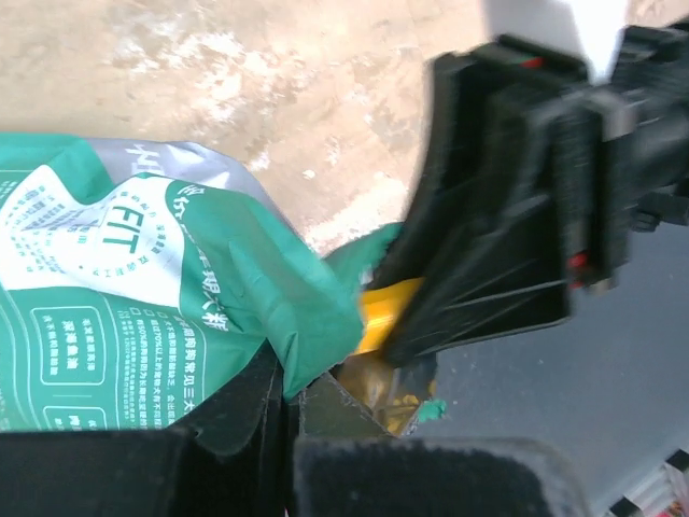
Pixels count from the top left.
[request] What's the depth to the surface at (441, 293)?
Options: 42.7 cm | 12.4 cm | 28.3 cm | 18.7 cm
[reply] 18.7 cm
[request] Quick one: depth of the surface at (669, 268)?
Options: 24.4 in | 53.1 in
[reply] 24.4 in
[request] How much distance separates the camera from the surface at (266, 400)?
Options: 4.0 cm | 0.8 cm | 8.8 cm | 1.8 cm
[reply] 8.8 cm
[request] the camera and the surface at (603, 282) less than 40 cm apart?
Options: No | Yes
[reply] Yes
